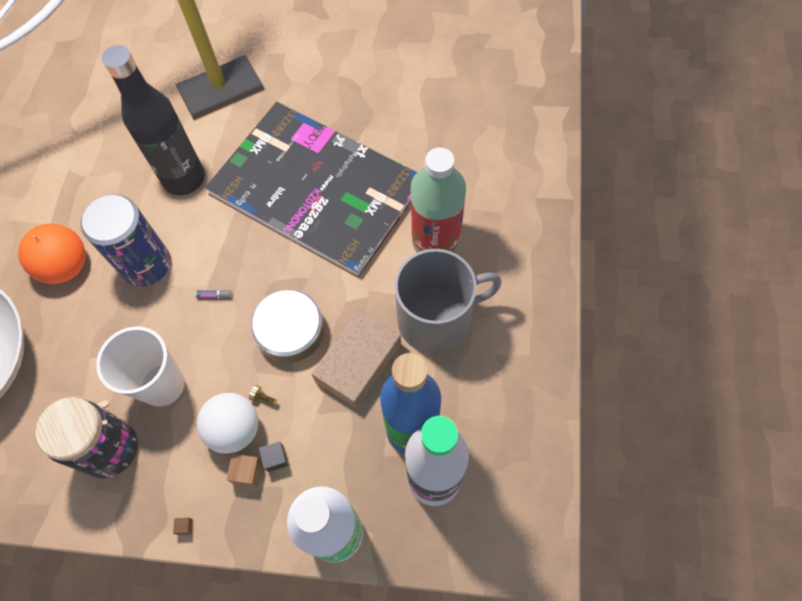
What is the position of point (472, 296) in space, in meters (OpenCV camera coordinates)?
(0.078, -0.004, 0.769)

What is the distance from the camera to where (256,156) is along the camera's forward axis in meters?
0.948

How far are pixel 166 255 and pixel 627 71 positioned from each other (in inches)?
58.31

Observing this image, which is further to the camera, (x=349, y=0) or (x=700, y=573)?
(x=700, y=573)

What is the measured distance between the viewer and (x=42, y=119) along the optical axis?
1002 mm

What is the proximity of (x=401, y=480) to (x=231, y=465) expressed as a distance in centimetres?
18.9

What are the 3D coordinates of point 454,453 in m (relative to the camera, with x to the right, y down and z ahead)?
(0.048, 0.137, 0.628)

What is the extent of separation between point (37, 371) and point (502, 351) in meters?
0.563

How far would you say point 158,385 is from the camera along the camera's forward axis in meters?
0.759

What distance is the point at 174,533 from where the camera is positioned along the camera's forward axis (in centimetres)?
76.2

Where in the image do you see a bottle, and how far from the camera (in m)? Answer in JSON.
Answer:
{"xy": [408, 400], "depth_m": 0.636}

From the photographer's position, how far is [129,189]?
0.952 m

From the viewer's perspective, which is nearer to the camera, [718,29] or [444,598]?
[444,598]

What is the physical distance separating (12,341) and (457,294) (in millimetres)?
545

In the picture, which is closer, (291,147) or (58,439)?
(58,439)

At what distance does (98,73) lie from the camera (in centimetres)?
103.2

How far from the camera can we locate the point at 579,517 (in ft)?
2.538

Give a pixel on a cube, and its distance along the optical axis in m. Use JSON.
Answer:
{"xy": [183, 526], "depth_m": 0.764}

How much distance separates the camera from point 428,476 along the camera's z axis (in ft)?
2.107
